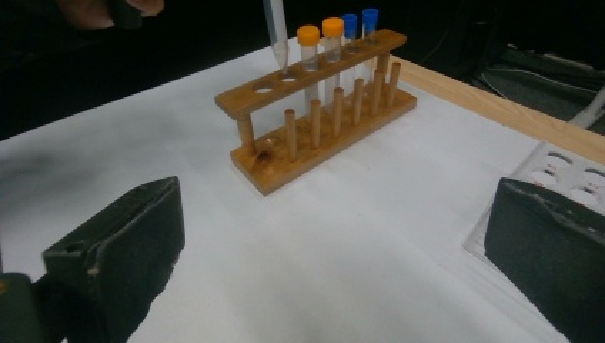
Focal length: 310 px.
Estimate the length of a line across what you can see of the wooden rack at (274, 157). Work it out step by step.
Real span ~ 19.4 cm
Edge pixels: (241, 145), (396, 82)
Apparent span = sqrt((396 - 241)**2 + (145 - 82)**2) = 167 px
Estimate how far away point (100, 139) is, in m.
0.391
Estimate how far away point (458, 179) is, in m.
0.315
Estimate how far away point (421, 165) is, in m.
0.332
